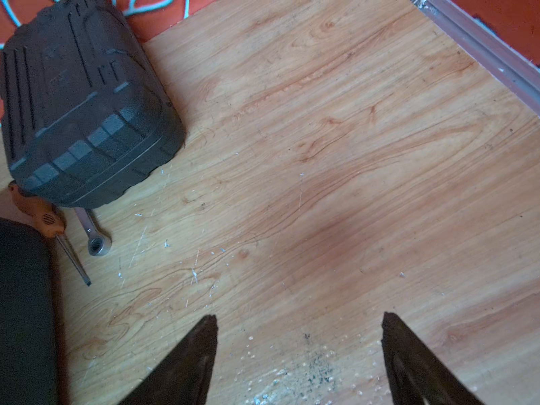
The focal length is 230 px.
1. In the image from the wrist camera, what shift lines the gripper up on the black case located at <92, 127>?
Left 17.4 centimeters; up 5.3 centimeters
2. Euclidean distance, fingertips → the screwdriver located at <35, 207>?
31.9 centimeters
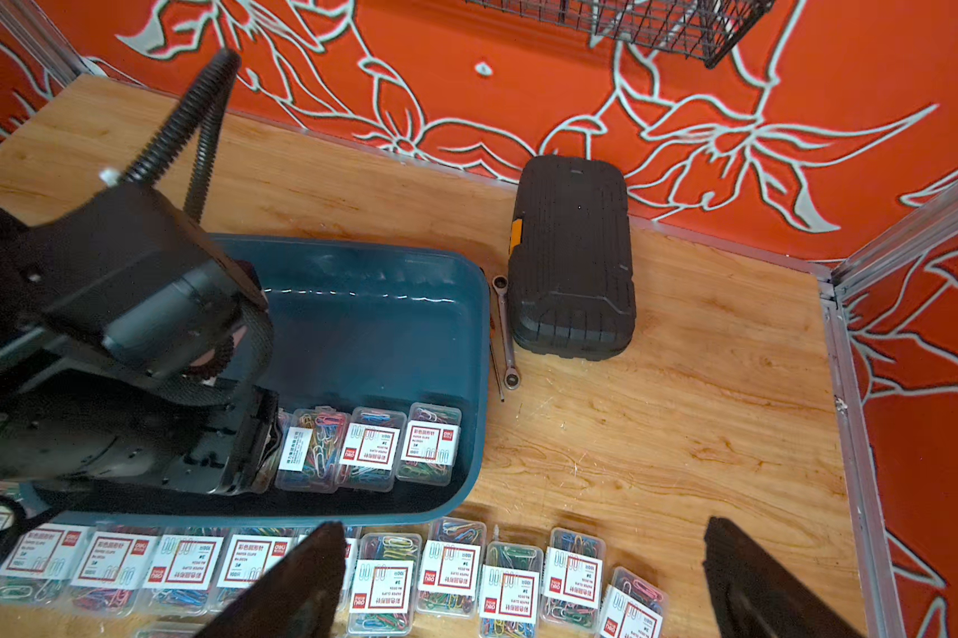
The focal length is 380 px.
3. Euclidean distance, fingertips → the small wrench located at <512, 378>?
33.8 centimeters
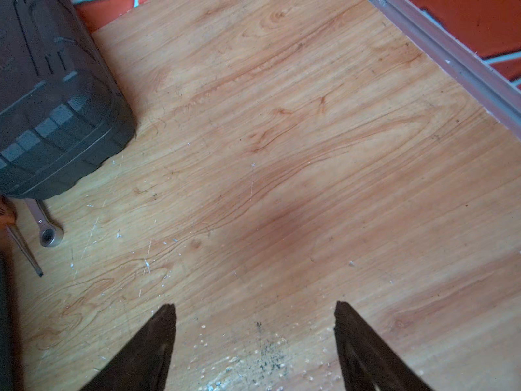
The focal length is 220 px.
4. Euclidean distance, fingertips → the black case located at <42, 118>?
21.9 centimeters
